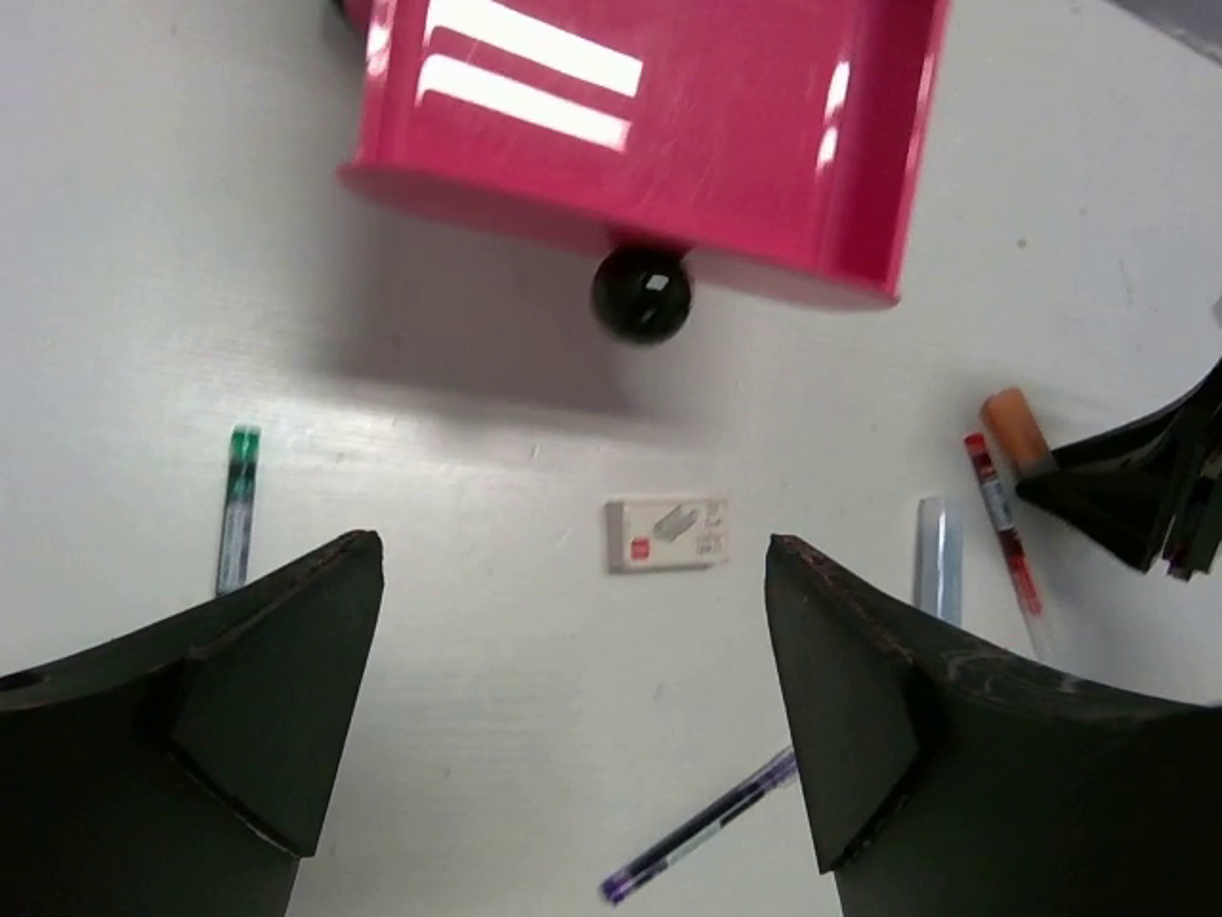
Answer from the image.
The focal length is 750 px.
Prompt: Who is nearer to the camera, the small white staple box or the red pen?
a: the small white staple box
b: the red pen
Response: a

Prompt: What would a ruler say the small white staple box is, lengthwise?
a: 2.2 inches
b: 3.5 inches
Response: a

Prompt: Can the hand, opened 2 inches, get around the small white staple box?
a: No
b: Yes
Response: b

